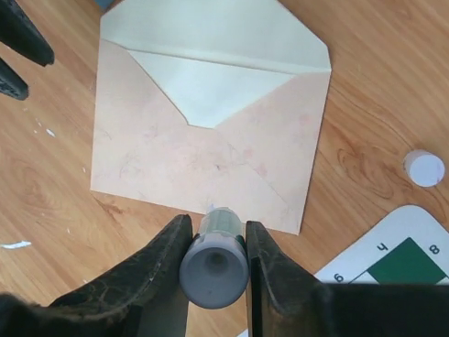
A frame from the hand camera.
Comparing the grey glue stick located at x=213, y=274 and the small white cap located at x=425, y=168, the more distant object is the small white cap.
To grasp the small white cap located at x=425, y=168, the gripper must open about 2.2 cm.
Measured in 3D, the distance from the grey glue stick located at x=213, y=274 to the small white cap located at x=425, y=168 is 17.2 cm.
